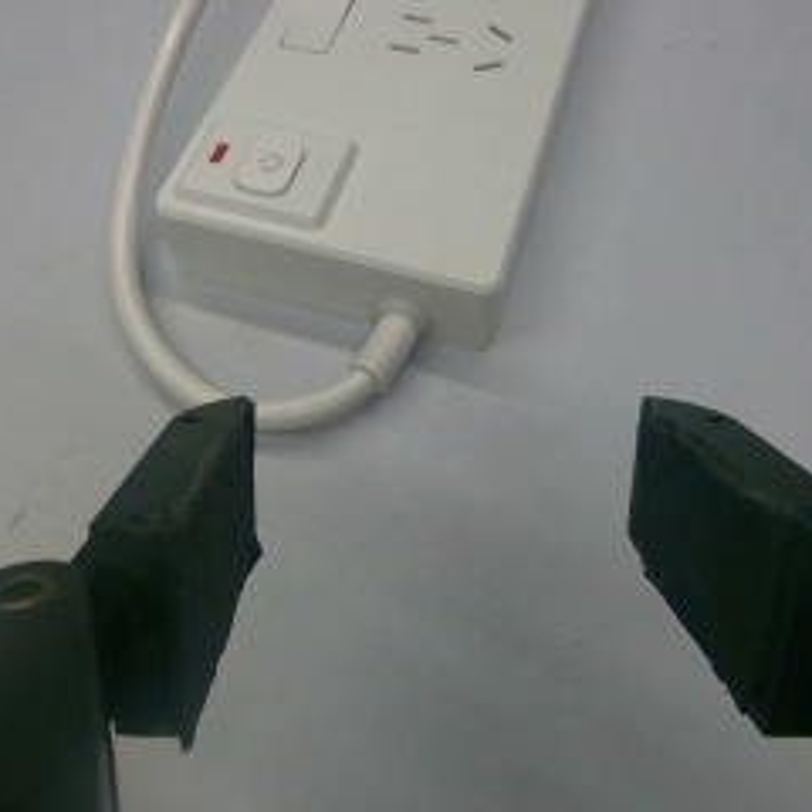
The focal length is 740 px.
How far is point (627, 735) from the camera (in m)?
0.14
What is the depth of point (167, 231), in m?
0.18
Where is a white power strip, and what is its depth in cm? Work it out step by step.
Pixel: (346, 194)
Edge pixels: (224, 91), (537, 178)
Size in the image = √((537 − 224)² + (178 − 91)²) = 325 px
True size ≈ 8.4 cm
Depth = focal length × true size / size in the image = 740 × 8.4 / 325 = 19.1 cm
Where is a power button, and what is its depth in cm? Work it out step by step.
Pixel: (272, 160)
Edge pixels: (241, 165), (299, 165)
Size in the image = 299 − 241 = 58 px
True size ≈ 1.4 cm
Depth = focal length × true size / size in the image = 740 × 1.4 / 58 = 17.9 cm
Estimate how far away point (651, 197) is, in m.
0.20
